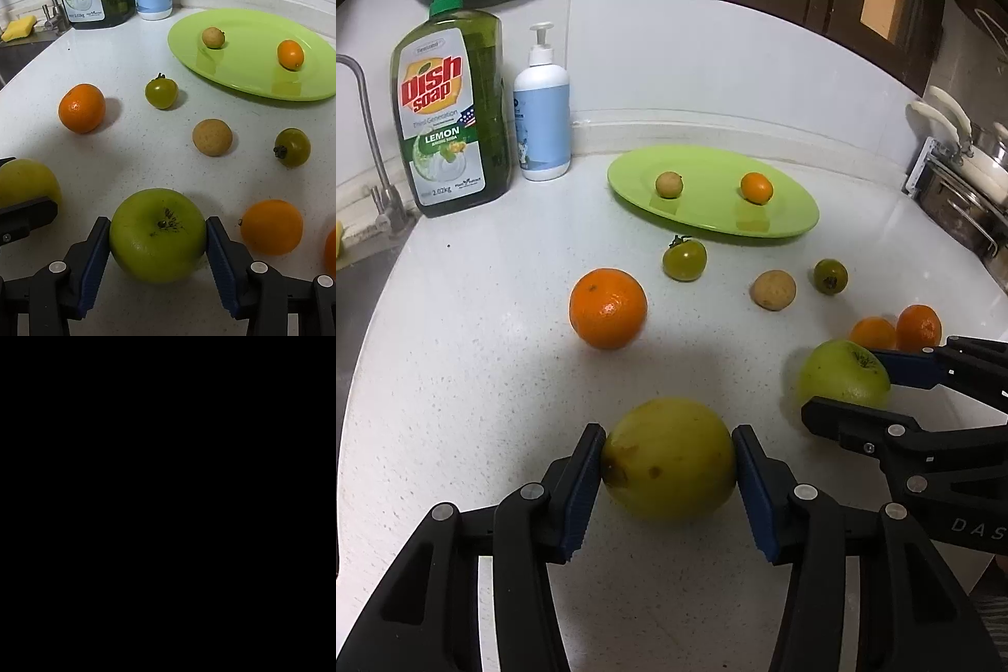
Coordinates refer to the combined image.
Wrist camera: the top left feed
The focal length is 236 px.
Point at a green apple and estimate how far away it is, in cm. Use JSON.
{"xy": [158, 233], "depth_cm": 9.6}
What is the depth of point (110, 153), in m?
0.184
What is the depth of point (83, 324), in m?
0.111
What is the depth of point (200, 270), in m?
0.126
